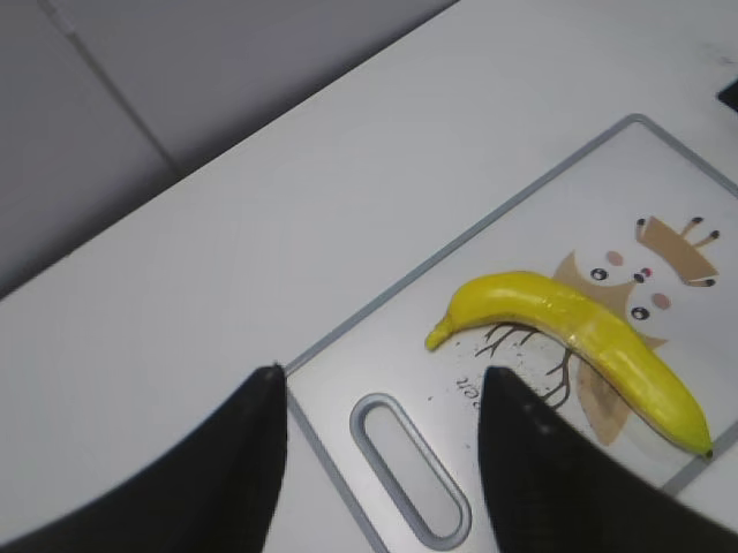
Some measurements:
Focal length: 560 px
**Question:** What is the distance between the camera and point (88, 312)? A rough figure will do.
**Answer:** ~0.49 m.

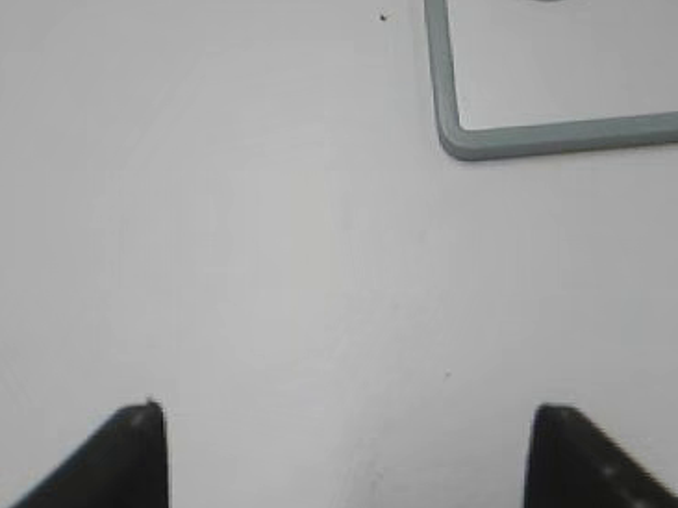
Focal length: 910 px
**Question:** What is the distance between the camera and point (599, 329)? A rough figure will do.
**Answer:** ~0.32 m.

